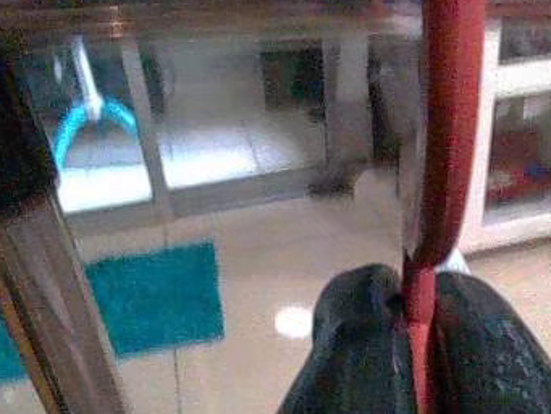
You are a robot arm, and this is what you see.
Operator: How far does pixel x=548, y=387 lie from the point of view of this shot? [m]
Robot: 0.065 m.
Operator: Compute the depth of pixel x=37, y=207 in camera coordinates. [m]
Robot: 0.193 m.
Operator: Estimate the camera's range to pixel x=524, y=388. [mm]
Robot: 64 mm.
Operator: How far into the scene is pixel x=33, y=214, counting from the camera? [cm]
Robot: 19.2 cm.
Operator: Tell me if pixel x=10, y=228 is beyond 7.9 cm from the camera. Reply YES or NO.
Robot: YES.
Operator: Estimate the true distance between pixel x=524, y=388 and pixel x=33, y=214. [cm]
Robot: 15.8 cm.
